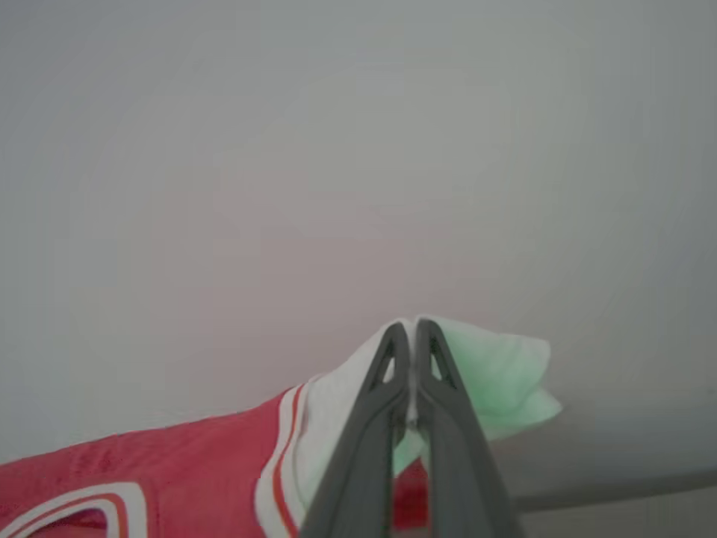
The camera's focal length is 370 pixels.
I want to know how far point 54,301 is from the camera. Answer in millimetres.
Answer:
402 millimetres
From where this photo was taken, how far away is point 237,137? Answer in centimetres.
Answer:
30.7 centimetres
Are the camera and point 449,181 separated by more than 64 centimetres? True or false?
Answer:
false
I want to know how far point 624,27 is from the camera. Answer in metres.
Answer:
0.224 metres
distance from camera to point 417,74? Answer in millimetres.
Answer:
256 millimetres
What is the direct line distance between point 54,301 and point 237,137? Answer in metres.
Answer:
0.269 metres
